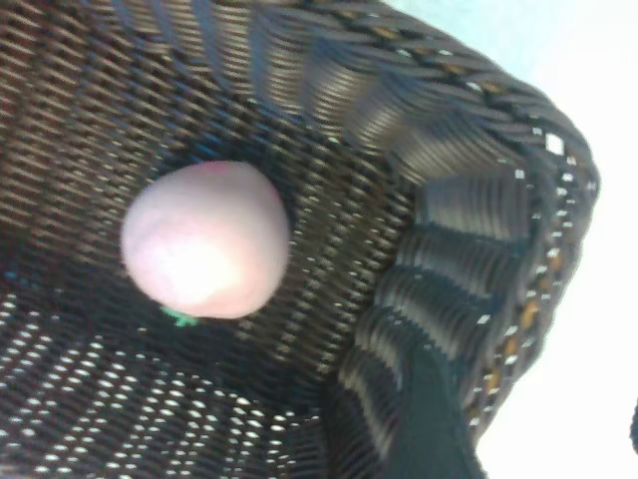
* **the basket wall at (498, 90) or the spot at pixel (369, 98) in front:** basket wall at (498, 90)
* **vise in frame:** No.
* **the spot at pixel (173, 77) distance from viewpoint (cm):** 22.8
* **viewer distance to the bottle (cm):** Not in the image.
